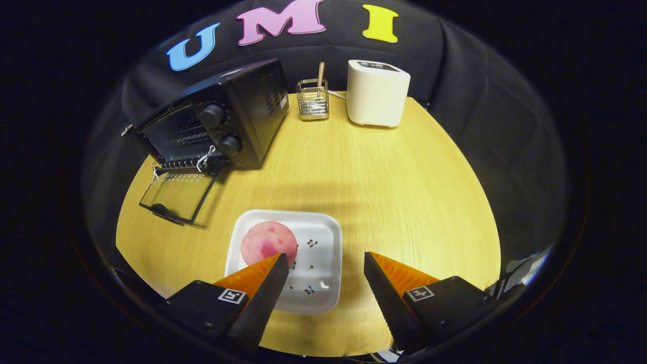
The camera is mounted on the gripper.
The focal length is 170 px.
Point x=341, y=194: less than 300 mm from camera?
yes
Depth-wise, point x=224, y=194 or point x=378, y=296: which comes first?
point x=378, y=296
which of point x=354, y=293 and point x=186, y=194 does the camera see from farther away
point x=186, y=194
Depth reading at point x=426, y=195?
241 mm
